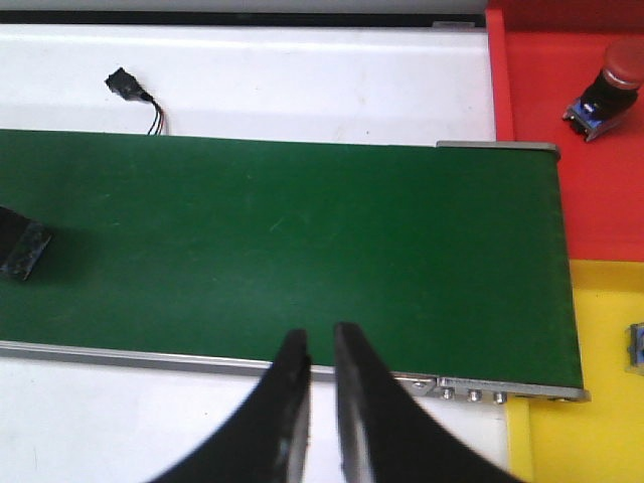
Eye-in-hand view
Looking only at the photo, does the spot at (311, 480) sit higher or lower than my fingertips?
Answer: Lower.
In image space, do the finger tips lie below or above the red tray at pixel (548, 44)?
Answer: Below.
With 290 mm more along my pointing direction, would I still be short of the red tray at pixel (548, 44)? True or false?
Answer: True.
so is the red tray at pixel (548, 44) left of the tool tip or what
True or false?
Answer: False.
